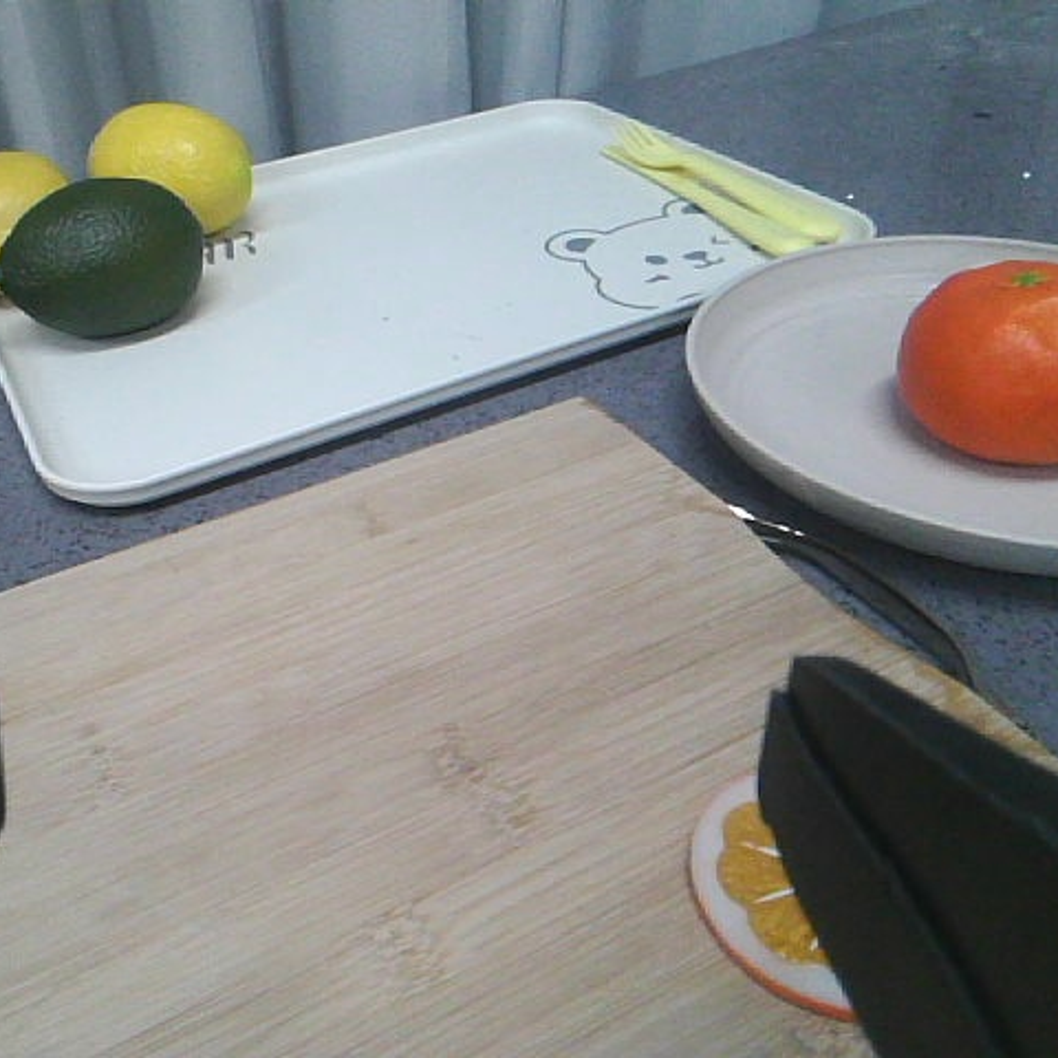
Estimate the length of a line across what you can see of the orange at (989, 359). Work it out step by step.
Physical size ≈ 6.2 cm
Opposite edges: (989, 265), (989, 459)
Size in the image = 459 - 265 = 194 px
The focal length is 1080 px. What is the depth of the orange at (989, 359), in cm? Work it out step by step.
Depth = focal length · physical size / size in the image = 1080 · 6.2 / 194 = 34.5 cm
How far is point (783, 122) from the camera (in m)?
0.641
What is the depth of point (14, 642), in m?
0.305
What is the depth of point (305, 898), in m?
0.234
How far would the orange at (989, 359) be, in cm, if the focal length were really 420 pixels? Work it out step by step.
Depth = focal length · physical size / size in the image = 420 · 6.2 / 194 = 13.4 cm
